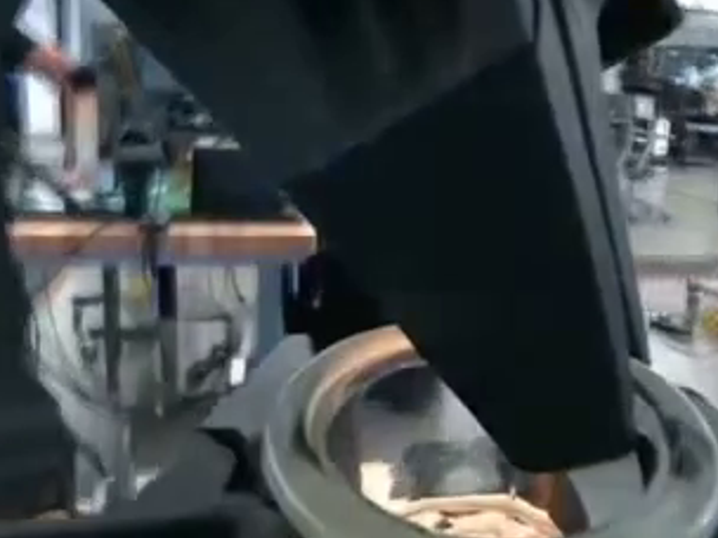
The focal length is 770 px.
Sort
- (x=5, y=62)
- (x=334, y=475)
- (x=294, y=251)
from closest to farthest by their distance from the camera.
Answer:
1. (x=334, y=475)
2. (x=5, y=62)
3. (x=294, y=251)

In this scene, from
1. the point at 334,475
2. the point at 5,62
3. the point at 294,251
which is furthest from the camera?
the point at 294,251

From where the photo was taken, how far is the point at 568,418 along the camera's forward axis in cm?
8.1

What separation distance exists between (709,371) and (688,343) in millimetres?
344

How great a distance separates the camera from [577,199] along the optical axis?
0.248ft

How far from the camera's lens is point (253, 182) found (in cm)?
180.5

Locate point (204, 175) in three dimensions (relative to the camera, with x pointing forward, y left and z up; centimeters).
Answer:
(175.4, 35.4, 21.5)

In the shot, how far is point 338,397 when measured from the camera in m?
0.082

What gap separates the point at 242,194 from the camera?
1789 mm

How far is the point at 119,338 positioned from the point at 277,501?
9.376 feet

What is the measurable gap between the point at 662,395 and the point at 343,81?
48 mm

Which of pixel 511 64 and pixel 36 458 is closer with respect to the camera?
pixel 511 64

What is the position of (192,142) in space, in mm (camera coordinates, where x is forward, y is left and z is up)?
(1784, 388, 296)

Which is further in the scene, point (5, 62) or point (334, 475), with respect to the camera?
point (5, 62)

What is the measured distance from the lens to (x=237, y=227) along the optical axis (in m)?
1.656

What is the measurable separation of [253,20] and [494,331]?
42 mm

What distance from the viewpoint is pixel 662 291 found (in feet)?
13.546

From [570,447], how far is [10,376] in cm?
37.9

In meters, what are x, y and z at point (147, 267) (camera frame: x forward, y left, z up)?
(1.634, 0.451, 0.003)

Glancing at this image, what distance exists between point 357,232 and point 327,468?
0.025m

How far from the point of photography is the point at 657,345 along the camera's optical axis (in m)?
3.254

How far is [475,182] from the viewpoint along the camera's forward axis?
77 mm
